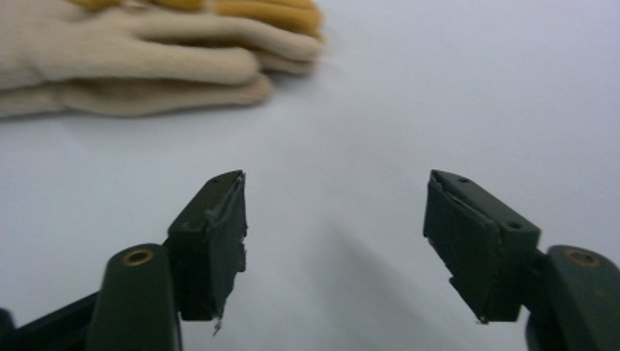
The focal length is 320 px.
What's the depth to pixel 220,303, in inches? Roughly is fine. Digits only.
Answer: 3
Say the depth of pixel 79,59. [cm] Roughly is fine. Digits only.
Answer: 15
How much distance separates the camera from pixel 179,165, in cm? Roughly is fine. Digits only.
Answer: 16
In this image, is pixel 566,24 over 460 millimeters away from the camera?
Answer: no
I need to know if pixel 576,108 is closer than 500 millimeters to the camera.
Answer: yes
